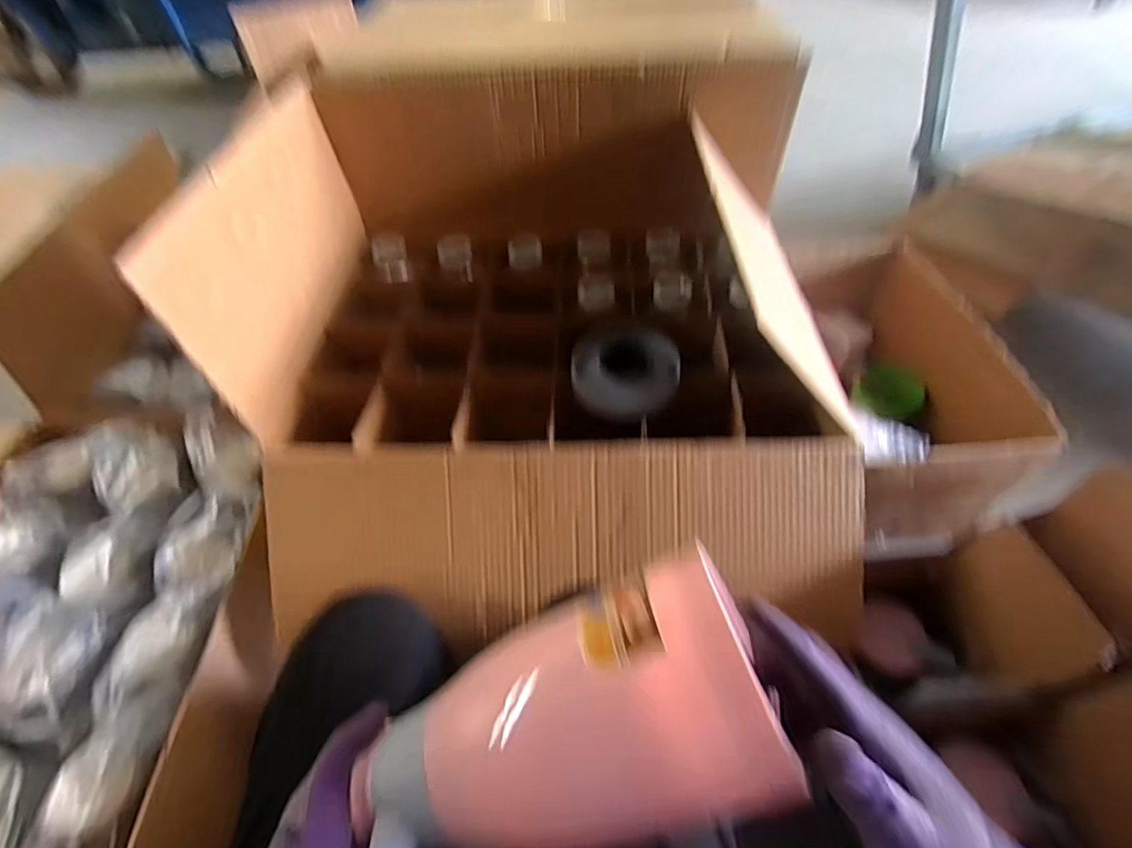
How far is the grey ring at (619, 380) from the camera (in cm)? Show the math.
Edge pixels: (570, 374), (681, 374)
Actual span ≈ 14.5 cm
Apparent span = 681 − 570 = 111 px
Focal length ≈ 520 px
Distance from the camera = focal length × actual span / apparent span = 520 × 14.5 / 111 = 67.9 cm
